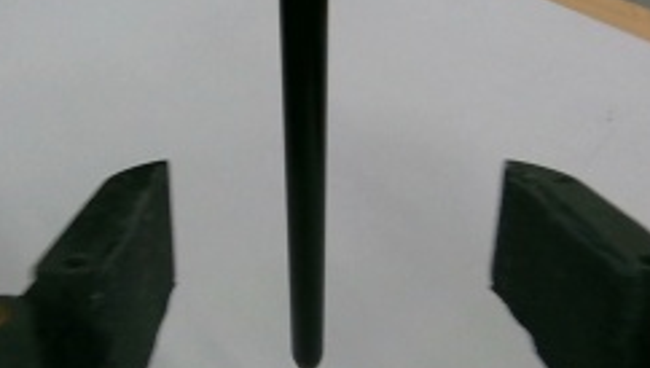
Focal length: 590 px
Q1. how much further is the spot at x=401, y=151 than the brush handle at x=304, y=151 from the cam
Use cm. Digits only.
A1. 20.5

Q2. Using depth, how far is the spot at x=589, y=296 from the brush handle at x=304, y=151 in cm? Digits only.
A2. 4.2

Q3. In this picture, how far from the camera is the spot at x=406, y=326 in cm? Digits only.
A3. 21.3

